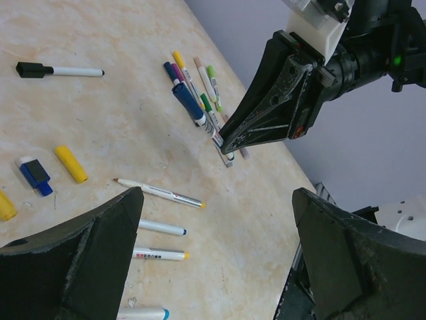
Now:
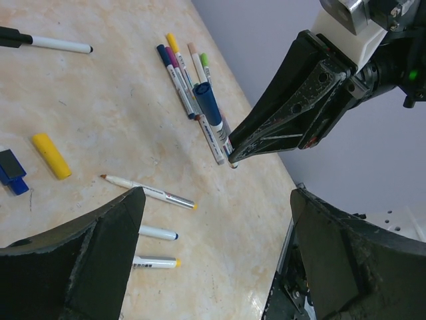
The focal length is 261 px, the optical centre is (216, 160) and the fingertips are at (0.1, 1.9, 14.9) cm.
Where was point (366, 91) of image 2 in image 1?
[334, 79]
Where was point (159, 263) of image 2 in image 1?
[168, 255]
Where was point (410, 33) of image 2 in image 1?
[385, 21]
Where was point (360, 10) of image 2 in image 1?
[312, 9]
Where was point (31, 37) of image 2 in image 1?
[52, 68]
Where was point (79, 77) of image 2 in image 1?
[93, 97]
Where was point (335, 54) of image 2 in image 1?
[305, 48]
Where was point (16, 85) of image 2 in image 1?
[41, 108]
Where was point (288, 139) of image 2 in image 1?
[276, 130]
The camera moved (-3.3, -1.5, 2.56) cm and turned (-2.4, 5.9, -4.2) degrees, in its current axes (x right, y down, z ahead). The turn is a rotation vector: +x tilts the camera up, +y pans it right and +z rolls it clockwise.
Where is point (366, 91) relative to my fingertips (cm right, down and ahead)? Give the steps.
Same point in image 1: (334, 79)
Lens distortion: small
Corrected for the turn = (334, 79) rotated by (2.4, -5.9, 4.2) degrees = (310, 78)
Parallax in x = 310 - 366 = -56 px
Pixels from centre = 310 - 216 = 94 px
Depth = (focal length * move right - pixels from centre * move ahead) / parallax = (261 * (-3.3) - 94 * 2.56) / (-56) = (-861.3 - 240.64) / (-56) = -1101.94 / (-56) = 19.7 cm
Right of the camera = (x - centre x) * depth / focal length = (366 - 216) * 19.7 / 261 = 11.3 cm
Down from the camera = (y - centre y) * depth / focal length = (91 - 160) * 19.7 / 261 = -5.2 cm
From the fingertips = (right, down, depth) - fingertips = (11.3, -5.2, 19.7) - (0.1, 1.9, 14.9) = (11.2, -7.1, 4.8) cm
Between the fingers? no
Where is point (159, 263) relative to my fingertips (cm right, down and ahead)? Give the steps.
Same point in image 1: (168, 255)
Lens distortion: small
Corrected for the turn = (168, 255) rotated by (2.4, -5.9, 4.2) degrees = (134, 240)
Parallax in x = 134 - 159 = -25 px
Pixels from centre = 134 - 216 = -82 px
Depth = (focal length * move right - pixels from centre * move ahead) / parallax = (261 * (-3.3) - (-82) * 2.56) / (-25) = (-861.3 - (-209.92)) / (-25) = -651.38 / (-25) = 26.1 cm
Right of the camera = (x - centre x) * depth / focal length = (159 - 216) * 26.1 / 261 = -5.7 cm
Down from the camera = (y - centre y) * depth / focal length = (263 - 160) * 26.1 / 261 = 10.3 cm
From the fingertips = (right, down, depth) - fingertips = (-5.7, 10.3, 26.1) - (0.1, 1.9, 14.9) = (-5.8, 8.4, 11.2) cm
Between the fingers? no
